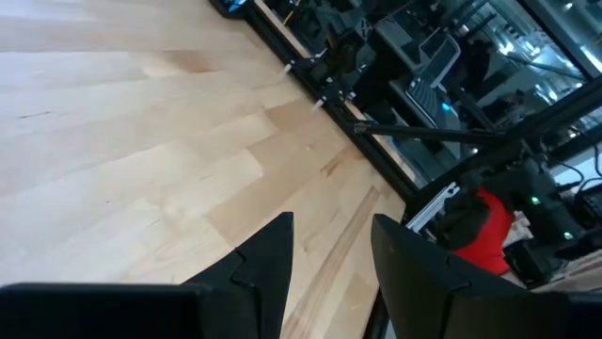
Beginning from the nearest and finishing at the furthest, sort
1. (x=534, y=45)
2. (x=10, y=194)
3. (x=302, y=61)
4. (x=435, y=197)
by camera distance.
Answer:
1. (x=10, y=194)
2. (x=435, y=197)
3. (x=302, y=61)
4. (x=534, y=45)

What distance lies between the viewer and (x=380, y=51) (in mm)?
1005

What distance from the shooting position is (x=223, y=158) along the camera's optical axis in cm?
39.3

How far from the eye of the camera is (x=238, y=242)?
33.4 cm

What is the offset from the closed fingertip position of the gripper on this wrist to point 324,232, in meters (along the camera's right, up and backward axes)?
(0.020, -0.067, -0.333)

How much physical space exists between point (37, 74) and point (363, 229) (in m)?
0.464

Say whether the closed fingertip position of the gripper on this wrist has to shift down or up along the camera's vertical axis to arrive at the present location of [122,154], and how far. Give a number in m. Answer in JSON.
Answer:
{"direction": "up", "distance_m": 0.037}

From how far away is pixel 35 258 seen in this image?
21.3cm

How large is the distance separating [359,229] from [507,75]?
10.719 feet

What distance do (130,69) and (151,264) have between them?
0.252 m

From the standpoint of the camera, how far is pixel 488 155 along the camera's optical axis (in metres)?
0.578

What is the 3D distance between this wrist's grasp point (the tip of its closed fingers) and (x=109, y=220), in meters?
0.233

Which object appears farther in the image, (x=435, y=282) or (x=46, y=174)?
(x=46, y=174)

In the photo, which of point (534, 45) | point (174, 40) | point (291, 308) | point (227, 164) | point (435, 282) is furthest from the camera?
point (534, 45)

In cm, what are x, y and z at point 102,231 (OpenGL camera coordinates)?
(-16.8, -4.9, -25.1)

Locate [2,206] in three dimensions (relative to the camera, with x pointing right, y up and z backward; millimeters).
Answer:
(-218, -25, -218)

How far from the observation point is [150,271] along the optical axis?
0.846ft

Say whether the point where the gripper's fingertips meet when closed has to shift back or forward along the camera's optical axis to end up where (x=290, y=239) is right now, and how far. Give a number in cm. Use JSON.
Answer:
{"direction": "back", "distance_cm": 1.9}

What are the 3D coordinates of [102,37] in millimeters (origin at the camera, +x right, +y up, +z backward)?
(-251, 169, -377)

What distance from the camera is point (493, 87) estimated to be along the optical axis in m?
3.030

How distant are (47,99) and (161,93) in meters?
0.123

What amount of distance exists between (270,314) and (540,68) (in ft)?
12.070

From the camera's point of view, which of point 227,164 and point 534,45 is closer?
point 227,164

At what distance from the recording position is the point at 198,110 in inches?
16.27

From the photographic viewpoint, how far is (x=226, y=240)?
1.065 feet

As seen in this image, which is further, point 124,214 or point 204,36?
point 204,36

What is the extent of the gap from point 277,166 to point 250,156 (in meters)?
0.046
